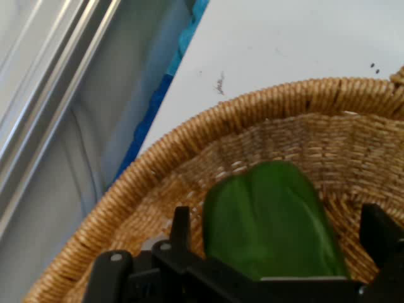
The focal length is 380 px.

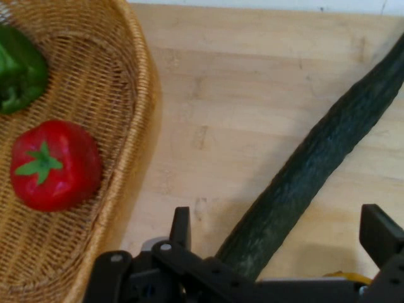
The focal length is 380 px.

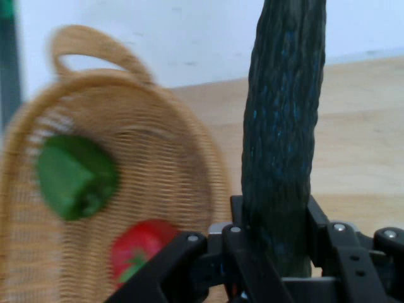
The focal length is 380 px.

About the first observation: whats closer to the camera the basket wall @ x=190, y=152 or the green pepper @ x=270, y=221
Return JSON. {"result": "green pepper"}
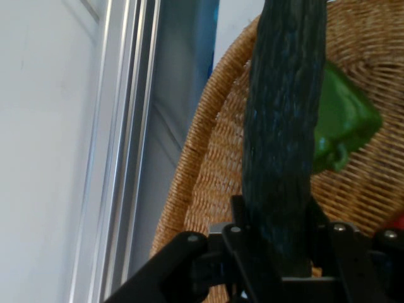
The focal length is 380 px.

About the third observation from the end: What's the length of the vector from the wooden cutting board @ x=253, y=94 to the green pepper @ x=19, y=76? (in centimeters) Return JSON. {"result_cm": 21.9}
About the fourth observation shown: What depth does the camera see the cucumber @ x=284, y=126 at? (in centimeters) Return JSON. {"result_cm": 14.2}
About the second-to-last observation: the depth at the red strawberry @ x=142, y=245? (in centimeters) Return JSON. {"result_cm": 33.7}
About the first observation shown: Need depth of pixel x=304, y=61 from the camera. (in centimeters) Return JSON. {"result_cm": 29.3}
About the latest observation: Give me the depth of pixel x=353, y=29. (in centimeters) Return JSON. {"result_cm": 29.7}
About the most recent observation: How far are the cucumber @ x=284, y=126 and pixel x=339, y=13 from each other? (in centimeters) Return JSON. {"result_cm": 18.8}
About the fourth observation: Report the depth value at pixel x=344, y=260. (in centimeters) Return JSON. {"result_cm": 11.0}
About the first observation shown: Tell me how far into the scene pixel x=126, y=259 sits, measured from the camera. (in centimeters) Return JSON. {"result_cm": 12.0}
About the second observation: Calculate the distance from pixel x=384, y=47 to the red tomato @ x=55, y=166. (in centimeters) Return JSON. {"result_cm": 30.1}
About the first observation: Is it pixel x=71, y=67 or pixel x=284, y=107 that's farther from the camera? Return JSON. {"result": "pixel x=71, y=67"}
